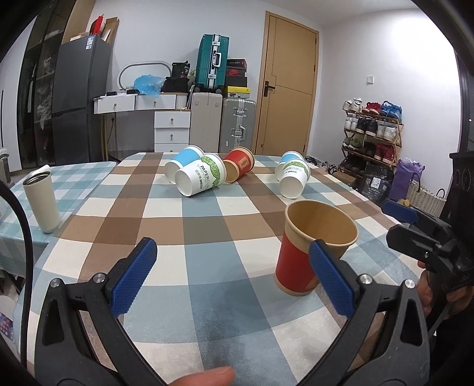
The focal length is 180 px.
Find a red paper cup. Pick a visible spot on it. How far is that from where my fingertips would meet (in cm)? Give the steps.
Where the fingertips would meet: pixel (232, 236), depth ≈ 13.1 cm
Red paper cup: pixel (239, 161), depth ≈ 45.7 cm
Forward = object depth - fingertip depth = 45.7 - 13.1 = 32.6 cm
Right of the fingertips ≈ 1.7 cm
Down from the fingertips ≈ -10.4 cm
Total distance = √(forward² + right² + down²) = √(32.6² + 1.7² + (-10.4)²) = 34.3 cm
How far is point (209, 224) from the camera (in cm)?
29.0
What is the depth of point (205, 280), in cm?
18.8
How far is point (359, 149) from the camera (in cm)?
166.2
